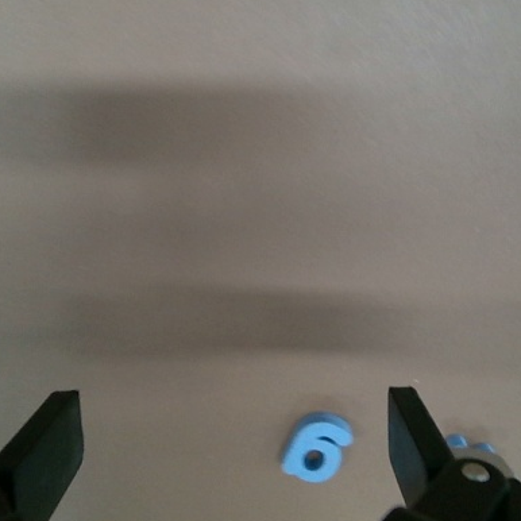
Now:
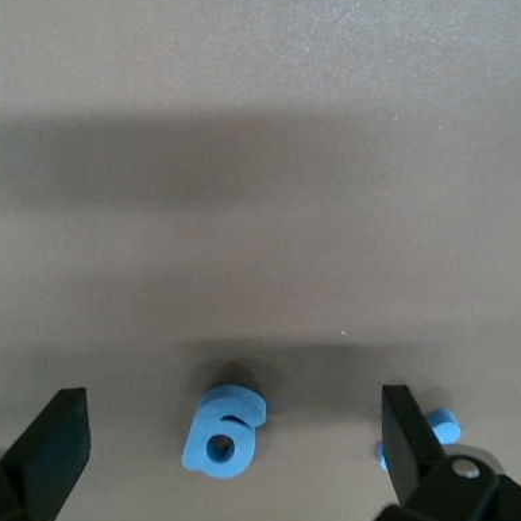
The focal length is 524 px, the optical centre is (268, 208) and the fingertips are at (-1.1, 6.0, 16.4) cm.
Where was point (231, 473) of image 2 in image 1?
[320, 478]
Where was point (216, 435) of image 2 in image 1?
[310, 450]
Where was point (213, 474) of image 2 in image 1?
[306, 478]
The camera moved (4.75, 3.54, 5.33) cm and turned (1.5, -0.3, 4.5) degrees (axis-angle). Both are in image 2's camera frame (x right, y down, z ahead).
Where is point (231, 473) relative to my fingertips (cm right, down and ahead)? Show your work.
In image 1: (320, 478)
Lens distortion: small
Without the rotation = (320, 478) rotated by (-1.5, 0.3, -4.5) degrees = (345, 491)
Disparity in x = 345 - 231 = 114 px
Pixels from centre = 345 - 268 = 77 px
Depth = (focal length * move right - pixels from centre * move ahead) / disparity = (524 * 4.75 - 77 * 5.33) / 114 = (2489 - 410.41) / 114 = 2078.59 / 114 = 18.2 cm
Right of the camera = (x - centre x) * depth / focal length = (231 - 268) * 18.2 / 524 = -1.3 cm
Down from the camera = (y - centre y) * depth / focal length = (473 - 208) * 18.2 / 524 = 9.2 cm
Offset = (right, down, depth) - fingertips = (-1.3, 9.2, 18.2) - (-1.1, 6.0, 16.4) = (-0.2, 3.2, 1.8) cm
Would closing now pinch that exact spot? no
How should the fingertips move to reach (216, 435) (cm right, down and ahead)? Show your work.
In image 1: (310, 450)
Lens distortion: small
Without the rotation = (310, 450) rotated by (-1.5, 0.3, -4.5) degrees = (333, 463)
Disparity in x = 333 - 216 = 117 px
Pixels from centre = 333 - 268 = 65 px
Depth = (focal length * move right - pixels from centre * move ahead) / disparity = (524 * 4.75 - 65 * 5.33) / 117 = (2489 - 346.45) / 117 = 2142.55 / 117 = 18.3 cm
Right of the camera = (x - centre x) * depth / focal length = (216 - 268) * 18.3 / 524 = -1.8 cm
Down from the camera = (y - centre y) * depth / focal length = (435 - 208) * 18.3 / 524 = 7.9 cm
Offset = (right, down, depth) - fingertips = (-1.8, 7.9, 18.3) - (-1.1, 6.0, 16.4) = (-0.7, 1.9, 1.9) cm
Would closing now pinch that exact spot? no
